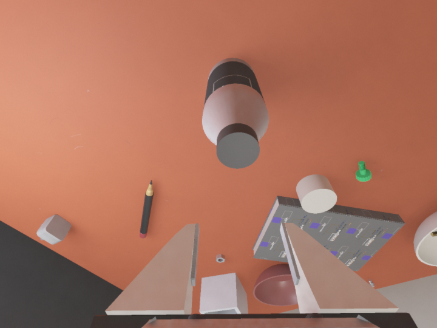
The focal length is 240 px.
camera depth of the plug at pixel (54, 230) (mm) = 405
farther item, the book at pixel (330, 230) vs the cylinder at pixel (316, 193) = book
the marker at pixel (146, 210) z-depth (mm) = 395
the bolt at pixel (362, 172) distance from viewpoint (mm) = 342
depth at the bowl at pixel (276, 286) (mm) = 536
